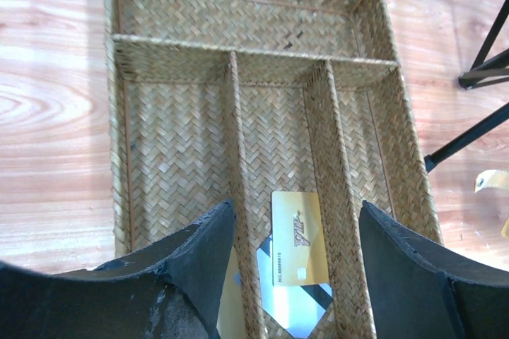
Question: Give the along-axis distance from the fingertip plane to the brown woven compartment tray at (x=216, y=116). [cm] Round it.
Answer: 14 cm

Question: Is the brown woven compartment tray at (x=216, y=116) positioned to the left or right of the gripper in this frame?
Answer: left

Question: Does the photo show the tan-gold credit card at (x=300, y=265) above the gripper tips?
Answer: no

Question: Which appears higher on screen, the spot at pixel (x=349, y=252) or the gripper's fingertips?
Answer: the gripper's fingertips

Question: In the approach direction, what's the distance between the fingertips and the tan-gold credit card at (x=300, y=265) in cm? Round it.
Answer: 3 cm

